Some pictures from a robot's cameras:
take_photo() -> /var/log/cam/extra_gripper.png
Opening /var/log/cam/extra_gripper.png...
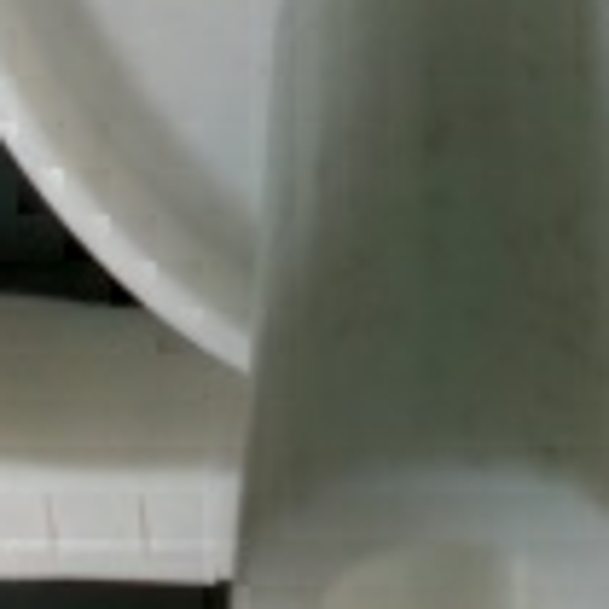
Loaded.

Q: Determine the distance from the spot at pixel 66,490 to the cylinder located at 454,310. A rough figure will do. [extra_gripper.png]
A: 15 cm.
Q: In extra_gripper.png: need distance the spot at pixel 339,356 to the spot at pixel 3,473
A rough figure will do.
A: 15 cm.
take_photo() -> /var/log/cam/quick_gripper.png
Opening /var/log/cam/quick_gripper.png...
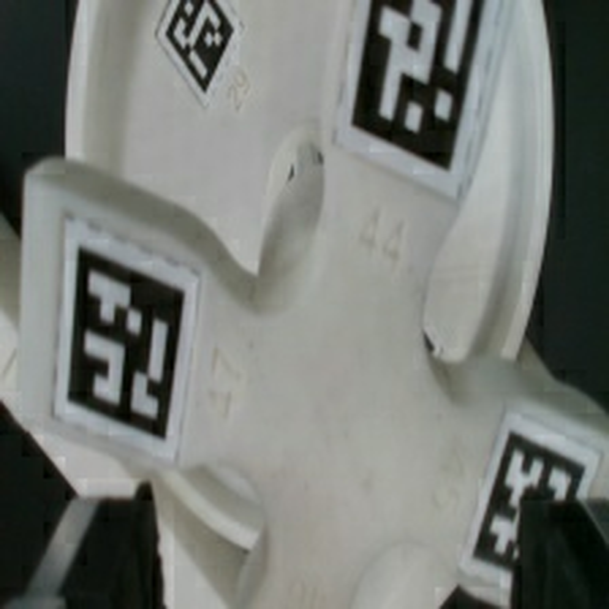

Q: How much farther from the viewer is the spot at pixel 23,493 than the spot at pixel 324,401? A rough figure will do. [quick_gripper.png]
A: 13 cm.
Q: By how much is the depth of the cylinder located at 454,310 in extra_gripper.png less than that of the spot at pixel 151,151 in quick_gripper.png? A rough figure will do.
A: 11 cm.
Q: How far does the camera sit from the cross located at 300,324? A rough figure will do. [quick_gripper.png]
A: 9 cm.
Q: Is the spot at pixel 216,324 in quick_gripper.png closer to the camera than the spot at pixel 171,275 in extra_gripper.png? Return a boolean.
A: True
